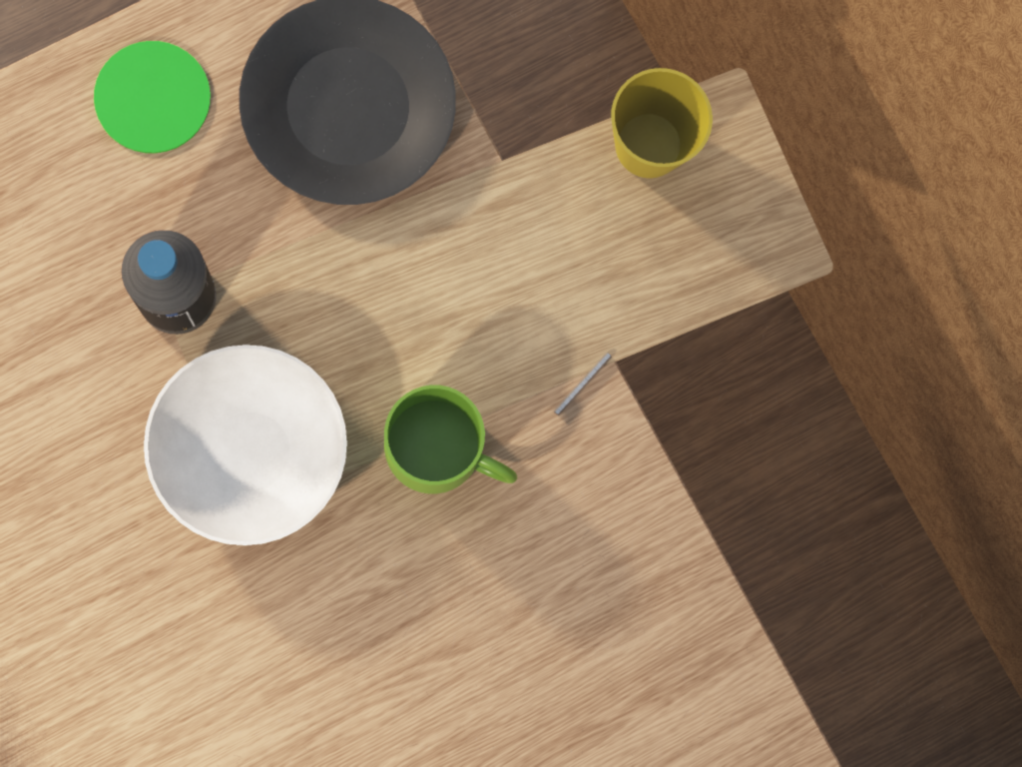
The mug located at x=438, y=440 sits 5.6 feet from the camera.
The coaster located at x=152, y=97 sits 5.7 feet from the camera.
The cup located at x=660, y=122 sits 5.8 feet from the camera.
The surface at x=788, y=555 sits 7.9 feet from the camera.
The surface at x=428, y=69 sits 5.7 feet from the camera.
The surface at x=154, y=287 sits 5.2 feet from the camera.
In this image, the depth of the surface at x=944, y=655 is roughly 7.8 feet.
Of the two, the surface at x=829, y=612 and the surface at x=322, y=212, the farther is the surface at x=829, y=612.
